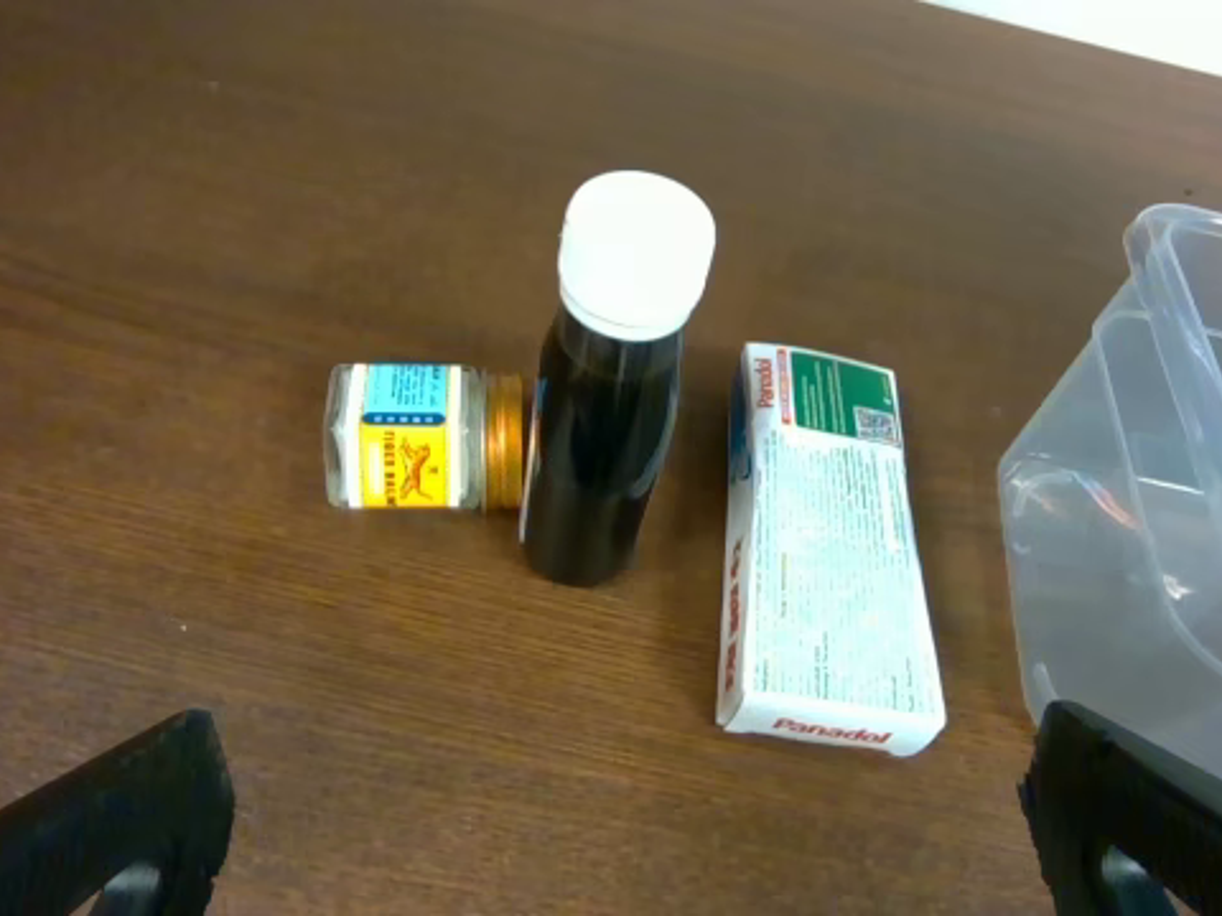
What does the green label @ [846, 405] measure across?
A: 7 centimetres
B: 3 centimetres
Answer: B
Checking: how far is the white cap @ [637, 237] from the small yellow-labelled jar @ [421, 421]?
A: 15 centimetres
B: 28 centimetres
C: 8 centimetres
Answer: C
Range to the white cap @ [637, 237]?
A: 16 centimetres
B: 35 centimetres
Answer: A
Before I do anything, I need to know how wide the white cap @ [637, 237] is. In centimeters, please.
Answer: 3 centimetres.
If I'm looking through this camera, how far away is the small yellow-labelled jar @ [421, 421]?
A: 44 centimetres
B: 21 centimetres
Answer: B
